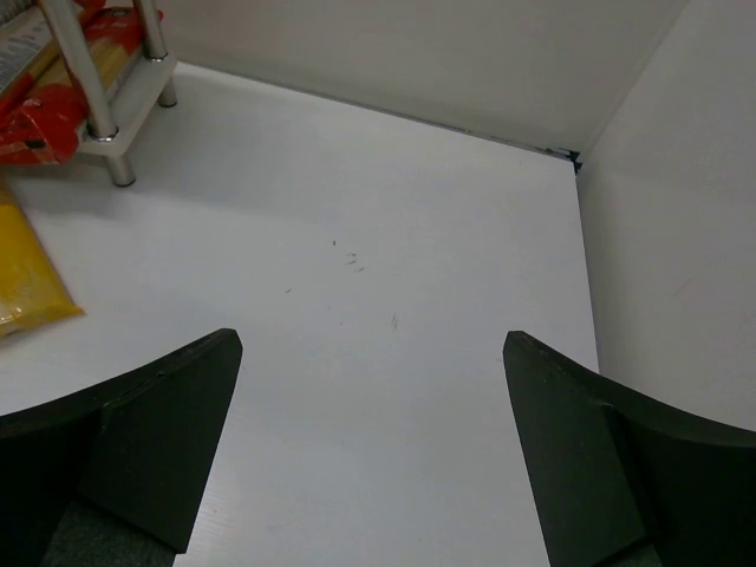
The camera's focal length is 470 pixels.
Q1. Sweeping your eyes across from the right edge, would the yellow spaghetti pack at (36, 298) be seen after or before the midpoint?
A1. After

Q2. If the photo is cropped starting at the upper edge, would the shelf leg at (64, 24) be removed before the yellow spaghetti pack at (36, 298)?
A2. Yes

